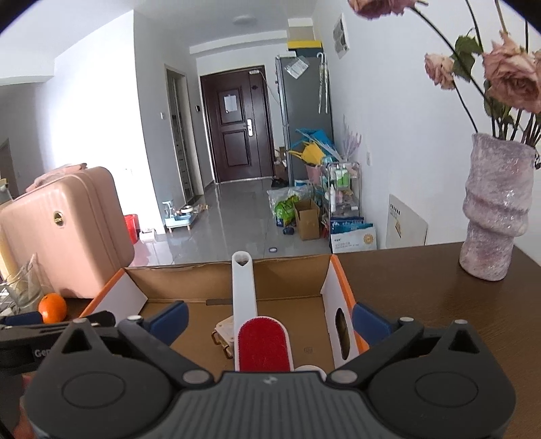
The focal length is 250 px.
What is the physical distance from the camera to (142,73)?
2.019m

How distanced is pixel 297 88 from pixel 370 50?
4.759 feet

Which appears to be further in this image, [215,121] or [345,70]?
[215,121]

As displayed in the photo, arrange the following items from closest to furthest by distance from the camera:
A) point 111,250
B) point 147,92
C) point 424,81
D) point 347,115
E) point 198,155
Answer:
point 111,250, point 424,81, point 347,115, point 147,92, point 198,155

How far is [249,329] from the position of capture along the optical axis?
0.242 m

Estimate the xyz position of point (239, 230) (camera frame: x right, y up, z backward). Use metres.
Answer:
(-0.332, 0.148, -2.644)

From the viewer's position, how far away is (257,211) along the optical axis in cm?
306.5

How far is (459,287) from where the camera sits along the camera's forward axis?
0.324 m

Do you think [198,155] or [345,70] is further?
[198,155]

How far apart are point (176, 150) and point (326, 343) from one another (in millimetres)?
3475

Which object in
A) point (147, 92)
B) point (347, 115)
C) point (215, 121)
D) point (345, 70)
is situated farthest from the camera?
point (215, 121)

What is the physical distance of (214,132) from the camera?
166.38 inches

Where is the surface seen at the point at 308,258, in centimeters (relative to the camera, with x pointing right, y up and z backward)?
(5.0, -1.9, -33.5)

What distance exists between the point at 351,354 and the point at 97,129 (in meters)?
3.126

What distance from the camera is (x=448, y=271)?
14.38 inches

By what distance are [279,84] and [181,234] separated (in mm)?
2012

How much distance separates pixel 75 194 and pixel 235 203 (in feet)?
10.466

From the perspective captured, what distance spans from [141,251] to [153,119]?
59.57 inches

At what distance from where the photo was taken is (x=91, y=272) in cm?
35.3

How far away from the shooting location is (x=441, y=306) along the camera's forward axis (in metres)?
0.298

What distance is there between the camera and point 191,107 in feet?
11.508

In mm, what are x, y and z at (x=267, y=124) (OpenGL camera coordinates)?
(-68, 2148, -4145)

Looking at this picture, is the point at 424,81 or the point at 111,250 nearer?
the point at 111,250
